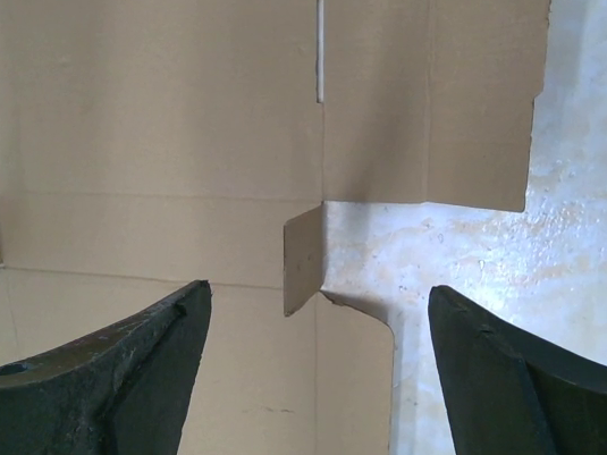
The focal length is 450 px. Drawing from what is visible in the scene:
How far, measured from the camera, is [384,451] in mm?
312

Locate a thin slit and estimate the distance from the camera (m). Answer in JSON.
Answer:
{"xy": [320, 49], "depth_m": 0.265}

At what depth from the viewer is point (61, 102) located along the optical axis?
0.314 metres

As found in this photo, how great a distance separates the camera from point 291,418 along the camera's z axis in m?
0.325

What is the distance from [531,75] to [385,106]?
0.082 metres

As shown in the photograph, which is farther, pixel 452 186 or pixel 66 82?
pixel 66 82

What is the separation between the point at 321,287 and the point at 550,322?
14.6cm

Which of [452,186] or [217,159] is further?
[217,159]

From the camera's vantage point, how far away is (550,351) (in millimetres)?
87

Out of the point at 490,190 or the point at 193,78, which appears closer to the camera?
the point at 490,190

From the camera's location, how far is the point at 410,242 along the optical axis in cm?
27.7

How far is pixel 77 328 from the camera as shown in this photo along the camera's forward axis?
353 millimetres

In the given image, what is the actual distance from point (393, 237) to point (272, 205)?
80 millimetres

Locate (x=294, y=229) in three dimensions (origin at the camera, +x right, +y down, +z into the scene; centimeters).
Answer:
(-0.5, 0.1, 25.6)

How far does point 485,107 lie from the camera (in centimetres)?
25.0

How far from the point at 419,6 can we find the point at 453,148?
0.082 meters

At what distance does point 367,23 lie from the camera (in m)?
0.256

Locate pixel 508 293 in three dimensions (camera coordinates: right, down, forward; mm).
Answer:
(128, 41, 268)
